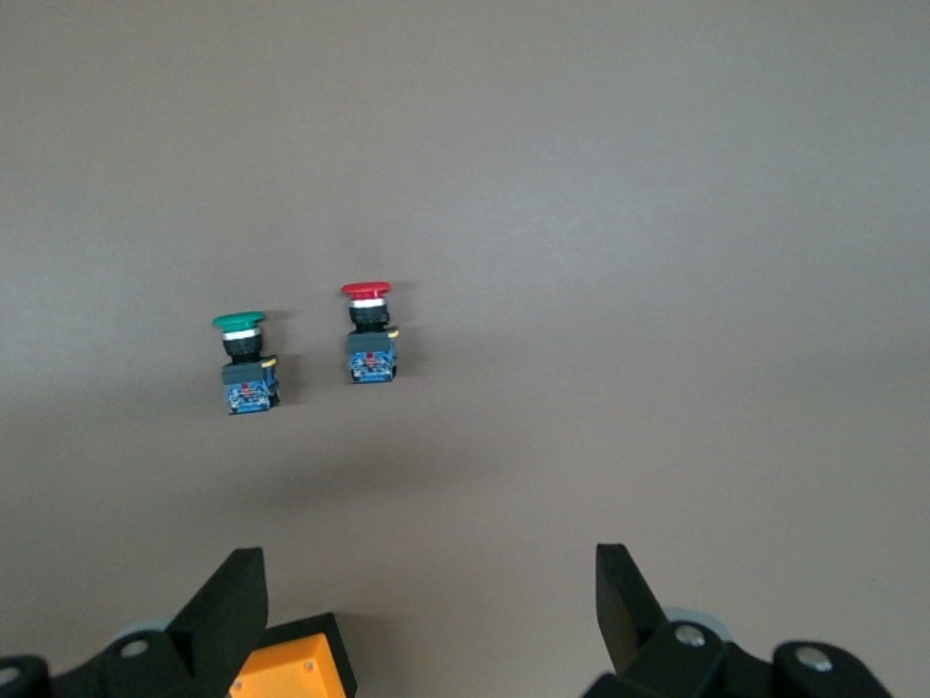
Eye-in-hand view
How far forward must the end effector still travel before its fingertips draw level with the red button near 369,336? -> about 27.5 cm
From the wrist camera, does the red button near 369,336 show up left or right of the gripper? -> left
